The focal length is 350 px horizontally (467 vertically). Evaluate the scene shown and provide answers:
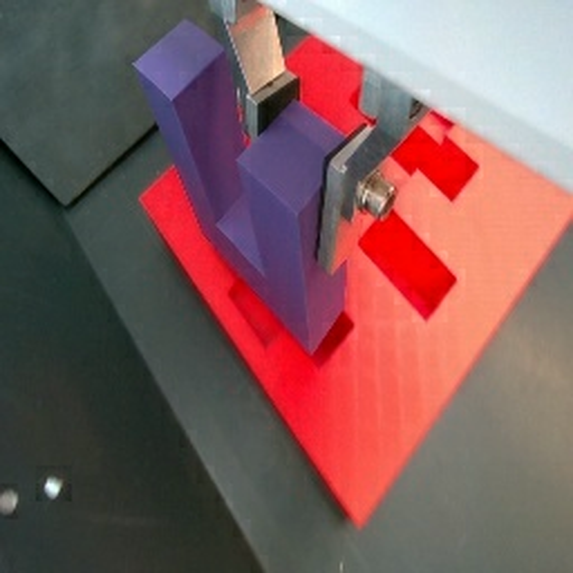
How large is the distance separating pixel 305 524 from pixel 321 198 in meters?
0.190

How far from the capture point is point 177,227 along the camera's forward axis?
0.259m

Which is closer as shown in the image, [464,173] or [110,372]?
[110,372]

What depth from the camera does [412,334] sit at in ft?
0.734

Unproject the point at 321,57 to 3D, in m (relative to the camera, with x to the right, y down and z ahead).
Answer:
(0.036, -0.151, 0.302)

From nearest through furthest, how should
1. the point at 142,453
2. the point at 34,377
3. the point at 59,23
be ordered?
1. the point at 34,377
2. the point at 142,453
3. the point at 59,23

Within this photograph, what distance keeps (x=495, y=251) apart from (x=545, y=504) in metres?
0.133

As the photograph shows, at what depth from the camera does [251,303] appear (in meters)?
0.247

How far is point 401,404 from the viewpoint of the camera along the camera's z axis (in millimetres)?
211

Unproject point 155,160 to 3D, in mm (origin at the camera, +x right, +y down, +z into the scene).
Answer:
(-124, -97, 348)

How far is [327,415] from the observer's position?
213mm

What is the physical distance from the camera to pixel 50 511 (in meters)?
0.147

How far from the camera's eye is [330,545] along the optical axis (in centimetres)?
23.7

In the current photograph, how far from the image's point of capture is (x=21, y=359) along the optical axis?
18.6 centimetres

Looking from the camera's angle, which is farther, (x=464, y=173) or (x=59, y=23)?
(x=59, y=23)

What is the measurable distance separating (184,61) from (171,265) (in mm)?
179

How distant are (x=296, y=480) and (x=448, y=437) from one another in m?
0.113

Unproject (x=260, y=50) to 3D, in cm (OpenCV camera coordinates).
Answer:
(-0.7, -6.3, 12.3)

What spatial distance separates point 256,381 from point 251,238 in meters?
0.110

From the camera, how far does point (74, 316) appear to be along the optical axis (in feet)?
0.819

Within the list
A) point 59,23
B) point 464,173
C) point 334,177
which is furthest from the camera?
point 59,23

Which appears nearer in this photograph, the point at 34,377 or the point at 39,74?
the point at 34,377

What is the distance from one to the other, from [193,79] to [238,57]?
3.5 cm
